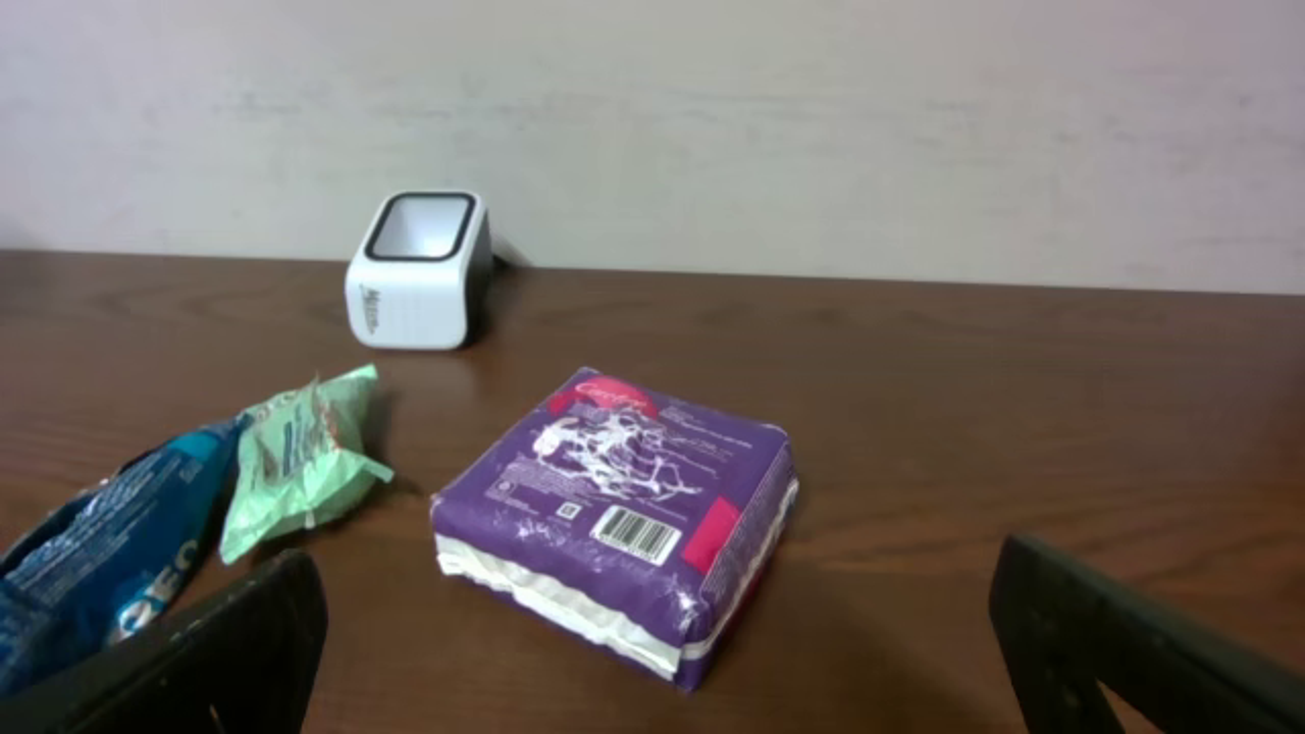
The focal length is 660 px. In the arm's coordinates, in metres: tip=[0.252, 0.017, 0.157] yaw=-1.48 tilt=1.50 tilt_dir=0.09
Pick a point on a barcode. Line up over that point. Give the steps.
Barcode: pixel (641, 537)
Going straight down, the gripper lands: below the image
Error right in the image ≈ -0.004 m
Error up in the image ≈ 0.122 m
Image right, in the arm's axes = (cos(yaw), sin(yaw)) = (cos(-1.48), sin(-1.48)) = (0.091, -0.996)
Image up, in the arm's axes = (-sin(yaw), cos(yaw)) = (0.996, 0.091)
Move = error right × image right + error up × image up = -0.004 × (0.091, -0.996) + 0.122 × (0.996, 0.091) = (0.121, 0.015) m
Goal = tip + move = (0.252, 0.017) + (0.121, 0.015) = (0.373, 0.032) m
Distance to move = √(0.121² + 0.015²) = 0.122 m
Lined up before moving (within 0.02 m)? 0.122 ≥ 0.02, so no
